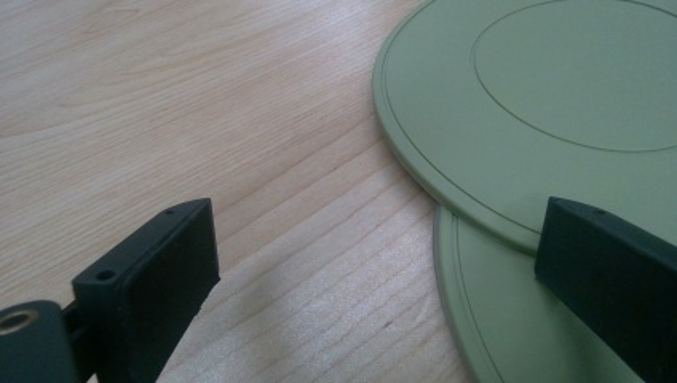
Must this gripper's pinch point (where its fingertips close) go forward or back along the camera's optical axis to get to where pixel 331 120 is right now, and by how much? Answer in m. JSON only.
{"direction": "forward", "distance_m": 0.032}

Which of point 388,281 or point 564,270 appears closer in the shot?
point 564,270

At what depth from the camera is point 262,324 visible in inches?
4.24

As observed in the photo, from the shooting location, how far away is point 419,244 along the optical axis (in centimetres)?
11.6

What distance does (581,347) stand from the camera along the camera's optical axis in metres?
0.08

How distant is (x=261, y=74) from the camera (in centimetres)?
16.3

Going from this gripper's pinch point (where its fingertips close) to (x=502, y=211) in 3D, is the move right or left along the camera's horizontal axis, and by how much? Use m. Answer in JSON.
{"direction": "right", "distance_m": 0.034}

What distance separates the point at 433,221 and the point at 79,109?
16.7 cm

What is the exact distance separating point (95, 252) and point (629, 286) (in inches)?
6.07

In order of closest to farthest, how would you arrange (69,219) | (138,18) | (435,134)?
(435,134) < (69,219) < (138,18)

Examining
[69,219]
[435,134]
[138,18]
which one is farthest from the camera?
[138,18]

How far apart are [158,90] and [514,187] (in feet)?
0.52

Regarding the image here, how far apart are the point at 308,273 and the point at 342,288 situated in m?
0.01

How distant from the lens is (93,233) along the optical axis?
128mm

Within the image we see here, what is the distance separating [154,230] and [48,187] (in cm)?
10.5

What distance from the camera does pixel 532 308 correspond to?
8.4 cm

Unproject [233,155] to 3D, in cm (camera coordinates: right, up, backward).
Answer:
(-4.2, 1.5, -14.0)

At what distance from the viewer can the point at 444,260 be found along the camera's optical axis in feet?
0.32

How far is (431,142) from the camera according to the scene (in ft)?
0.35

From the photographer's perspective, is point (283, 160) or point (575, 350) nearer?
point (575, 350)

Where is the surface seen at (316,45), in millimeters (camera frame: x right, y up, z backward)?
(-11, 72, -169)

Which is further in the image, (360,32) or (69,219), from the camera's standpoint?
(360,32)

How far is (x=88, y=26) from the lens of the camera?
0.636ft

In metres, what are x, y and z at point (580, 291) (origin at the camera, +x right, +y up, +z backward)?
(0.051, -0.021, -0.073)

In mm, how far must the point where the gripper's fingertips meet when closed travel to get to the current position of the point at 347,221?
12

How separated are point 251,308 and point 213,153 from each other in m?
0.07

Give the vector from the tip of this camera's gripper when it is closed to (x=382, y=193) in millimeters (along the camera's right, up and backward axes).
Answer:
(6, 7, -13)
